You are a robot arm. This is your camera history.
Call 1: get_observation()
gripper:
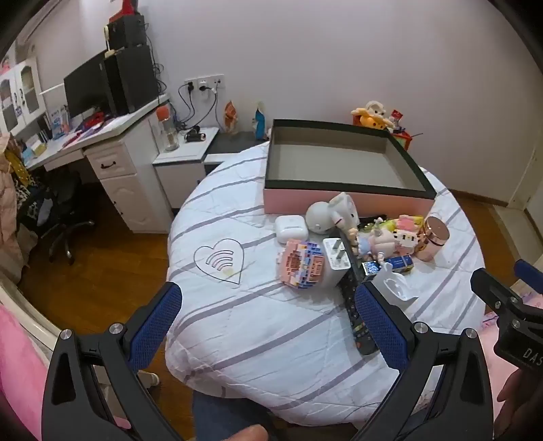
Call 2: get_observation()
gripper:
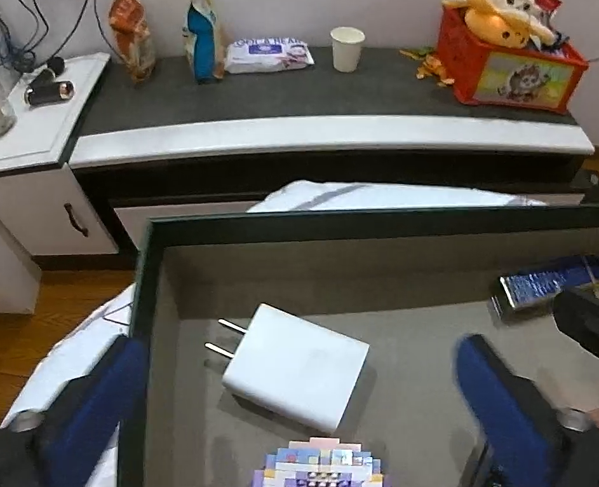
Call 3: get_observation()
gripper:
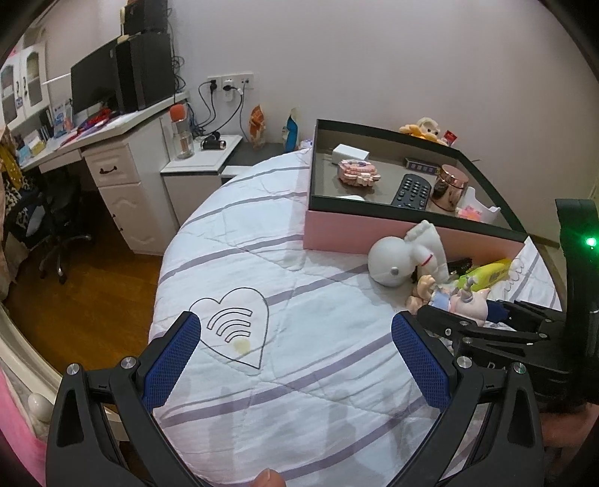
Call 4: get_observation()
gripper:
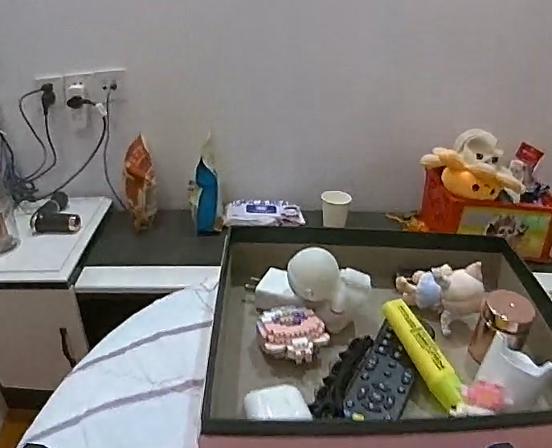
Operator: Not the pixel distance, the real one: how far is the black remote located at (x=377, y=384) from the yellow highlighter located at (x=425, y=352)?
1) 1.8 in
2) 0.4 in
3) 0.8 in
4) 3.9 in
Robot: 1) 1.8 in
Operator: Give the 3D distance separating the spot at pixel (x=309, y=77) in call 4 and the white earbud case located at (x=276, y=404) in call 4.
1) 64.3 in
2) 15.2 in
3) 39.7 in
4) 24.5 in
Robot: 3) 39.7 in
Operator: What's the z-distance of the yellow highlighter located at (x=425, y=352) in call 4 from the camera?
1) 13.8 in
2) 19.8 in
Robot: 1) 13.8 in
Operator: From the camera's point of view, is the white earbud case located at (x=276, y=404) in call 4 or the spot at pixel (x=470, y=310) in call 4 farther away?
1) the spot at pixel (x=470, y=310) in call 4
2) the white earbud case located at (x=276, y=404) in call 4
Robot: 1) the spot at pixel (x=470, y=310) in call 4
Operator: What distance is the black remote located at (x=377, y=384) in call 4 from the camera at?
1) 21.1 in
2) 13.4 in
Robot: 2) 13.4 in
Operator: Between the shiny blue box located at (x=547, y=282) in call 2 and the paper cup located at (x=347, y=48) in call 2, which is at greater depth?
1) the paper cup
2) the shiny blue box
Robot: 1) the paper cup
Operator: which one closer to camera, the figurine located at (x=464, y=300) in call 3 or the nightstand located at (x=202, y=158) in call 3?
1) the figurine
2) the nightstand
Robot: 1) the figurine
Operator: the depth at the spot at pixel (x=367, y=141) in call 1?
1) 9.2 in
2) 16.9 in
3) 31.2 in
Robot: 2) 16.9 in
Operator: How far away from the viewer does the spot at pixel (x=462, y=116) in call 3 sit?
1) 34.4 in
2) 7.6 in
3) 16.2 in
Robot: 1) 34.4 in
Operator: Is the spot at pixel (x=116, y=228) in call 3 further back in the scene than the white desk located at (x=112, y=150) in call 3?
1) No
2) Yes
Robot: 2) Yes
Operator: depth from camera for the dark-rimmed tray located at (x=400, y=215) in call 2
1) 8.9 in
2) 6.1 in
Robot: 2) 6.1 in
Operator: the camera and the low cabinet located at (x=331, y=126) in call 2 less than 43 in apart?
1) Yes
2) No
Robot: 1) Yes
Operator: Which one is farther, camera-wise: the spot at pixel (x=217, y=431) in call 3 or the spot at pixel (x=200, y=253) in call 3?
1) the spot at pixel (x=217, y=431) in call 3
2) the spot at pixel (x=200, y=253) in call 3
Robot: 2) the spot at pixel (x=200, y=253) in call 3
